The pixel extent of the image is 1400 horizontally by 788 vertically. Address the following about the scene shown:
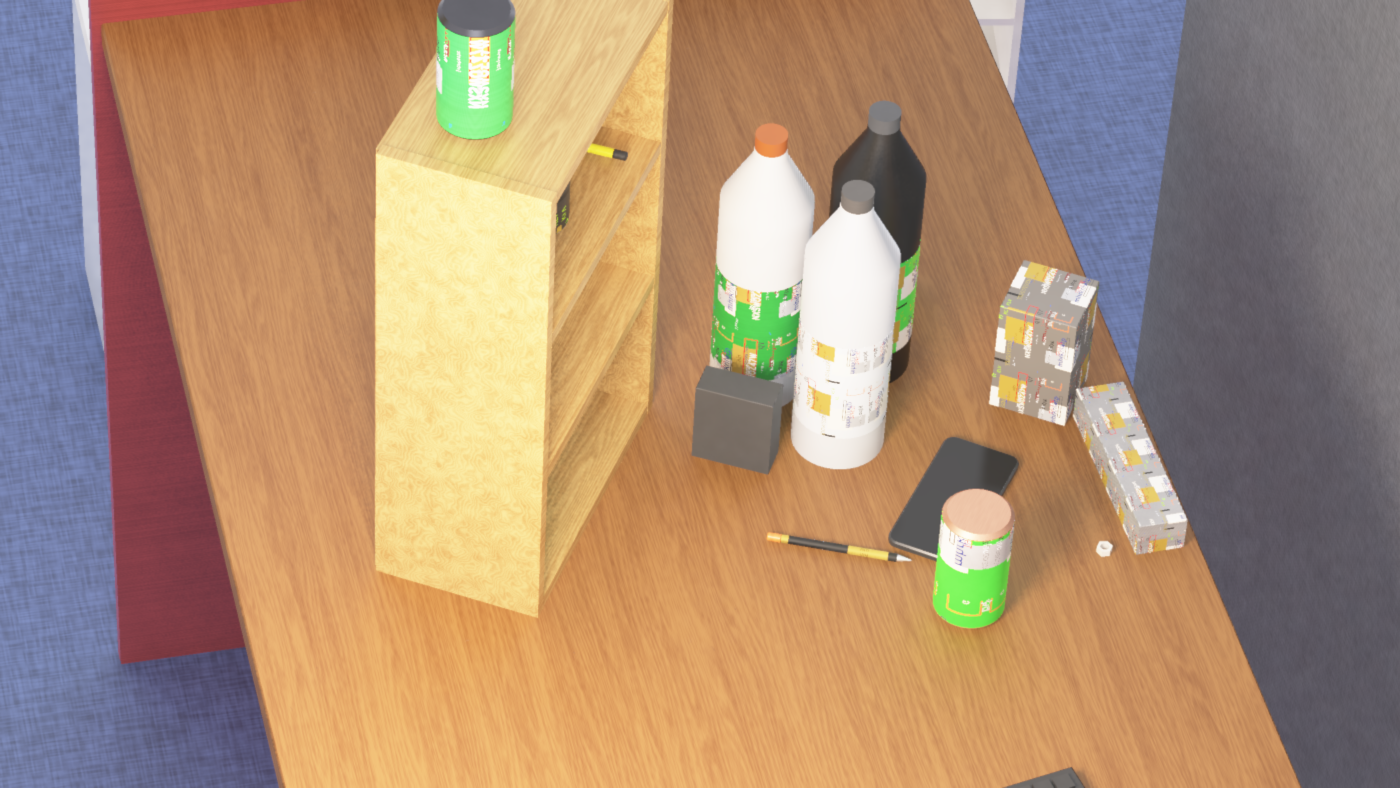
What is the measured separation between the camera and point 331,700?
475.4 cm

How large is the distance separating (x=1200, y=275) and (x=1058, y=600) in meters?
1.046

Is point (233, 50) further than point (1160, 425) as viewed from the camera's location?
No

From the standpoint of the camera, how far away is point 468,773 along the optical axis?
469.7cm

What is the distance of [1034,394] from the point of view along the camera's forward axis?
503.8 cm

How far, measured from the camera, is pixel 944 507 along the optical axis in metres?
4.795

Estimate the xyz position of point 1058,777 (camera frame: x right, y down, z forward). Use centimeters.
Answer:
(31.8, 34.0, 470.2)

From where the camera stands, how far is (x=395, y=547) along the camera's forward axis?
4.843 metres

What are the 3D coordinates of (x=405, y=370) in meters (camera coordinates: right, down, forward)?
(-0.260, -0.021, 4.686)

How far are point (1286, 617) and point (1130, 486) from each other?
2.664ft

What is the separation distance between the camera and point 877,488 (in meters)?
4.979

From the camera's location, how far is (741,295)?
4950 millimetres

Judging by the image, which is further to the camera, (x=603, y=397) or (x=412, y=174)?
(x=603, y=397)

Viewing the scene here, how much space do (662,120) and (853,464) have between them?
0.417 meters

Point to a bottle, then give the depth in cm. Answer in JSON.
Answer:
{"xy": [761, 263], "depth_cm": 491.6}

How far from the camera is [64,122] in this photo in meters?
6.747

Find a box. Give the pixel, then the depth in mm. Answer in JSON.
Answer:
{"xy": [1130, 468], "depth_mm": 4960}

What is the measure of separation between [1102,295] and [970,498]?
1.826 m

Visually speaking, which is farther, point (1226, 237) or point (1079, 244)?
point (1079, 244)
